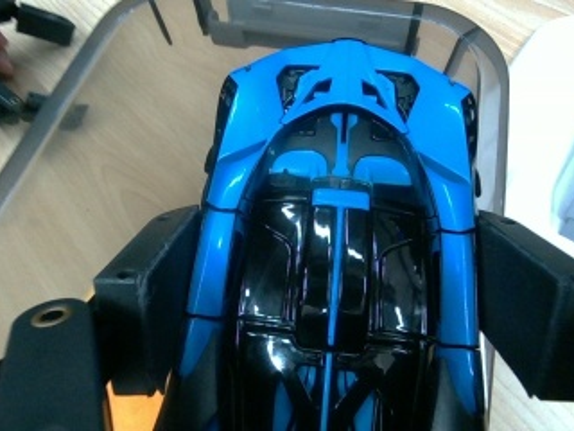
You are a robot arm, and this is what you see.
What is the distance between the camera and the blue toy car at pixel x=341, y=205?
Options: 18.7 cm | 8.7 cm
8.7 cm

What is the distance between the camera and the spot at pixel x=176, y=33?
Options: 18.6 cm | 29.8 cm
18.6 cm

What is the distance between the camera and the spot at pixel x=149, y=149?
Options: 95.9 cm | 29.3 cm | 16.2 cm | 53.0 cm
29.3 cm

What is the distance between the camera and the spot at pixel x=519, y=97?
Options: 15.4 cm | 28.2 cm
28.2 cm

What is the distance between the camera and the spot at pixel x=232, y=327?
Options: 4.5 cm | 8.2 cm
8.2 cm

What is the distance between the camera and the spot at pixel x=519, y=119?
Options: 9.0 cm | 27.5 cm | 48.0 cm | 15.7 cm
27.5 cm

